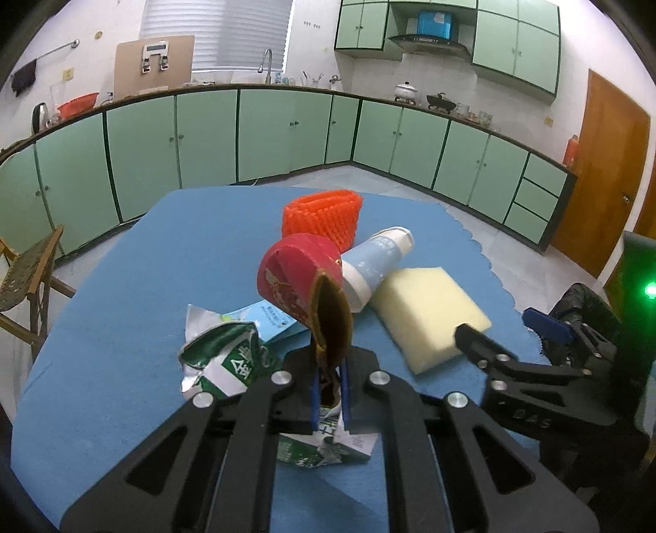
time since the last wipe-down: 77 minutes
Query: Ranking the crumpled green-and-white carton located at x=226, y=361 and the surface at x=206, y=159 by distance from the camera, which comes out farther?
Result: surface at x=206, y=159
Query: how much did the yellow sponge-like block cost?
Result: i can't tell its price from a photo.
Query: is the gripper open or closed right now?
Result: it looks closed, with its jaws pinched around something.
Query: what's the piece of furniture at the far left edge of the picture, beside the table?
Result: a wooden chair
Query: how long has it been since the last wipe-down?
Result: 77 minutes
